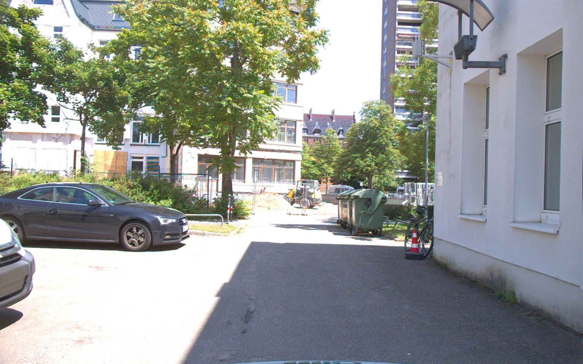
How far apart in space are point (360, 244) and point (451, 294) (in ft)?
18.9

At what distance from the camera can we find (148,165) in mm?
52911

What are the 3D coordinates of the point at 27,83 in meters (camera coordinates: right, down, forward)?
(-10.82, -3.65, 19.74)

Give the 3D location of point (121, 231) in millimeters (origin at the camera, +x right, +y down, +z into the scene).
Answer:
(-3779, 1077, 10583)

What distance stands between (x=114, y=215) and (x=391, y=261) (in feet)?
19.3

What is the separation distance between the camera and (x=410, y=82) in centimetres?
2273

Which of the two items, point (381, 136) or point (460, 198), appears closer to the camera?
point (460, 198)

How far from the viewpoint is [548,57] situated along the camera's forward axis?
6.80 meters

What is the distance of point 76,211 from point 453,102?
26.4 feet

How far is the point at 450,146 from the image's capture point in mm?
9518

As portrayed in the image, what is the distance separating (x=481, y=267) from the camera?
7931 mm

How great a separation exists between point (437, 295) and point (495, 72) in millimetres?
3383

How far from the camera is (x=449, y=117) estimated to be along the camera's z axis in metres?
9.63

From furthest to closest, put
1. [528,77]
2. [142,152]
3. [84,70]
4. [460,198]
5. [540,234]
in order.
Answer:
1. [142,152]
2. [84,70]
3. [460,198]
4. [528,77]
5. [540,234]

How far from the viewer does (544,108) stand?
22.3 ft

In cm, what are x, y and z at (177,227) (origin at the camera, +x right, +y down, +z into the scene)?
(-263, 101, 1081)

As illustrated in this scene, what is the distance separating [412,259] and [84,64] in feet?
55.4

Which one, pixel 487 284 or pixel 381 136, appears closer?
pixel 487 284

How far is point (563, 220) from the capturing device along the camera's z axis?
5.65m

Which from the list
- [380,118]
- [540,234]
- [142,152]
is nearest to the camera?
[540,234]

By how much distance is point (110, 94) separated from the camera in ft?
69.0

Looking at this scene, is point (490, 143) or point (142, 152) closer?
point (490, 143)

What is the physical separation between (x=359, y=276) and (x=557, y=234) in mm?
3354
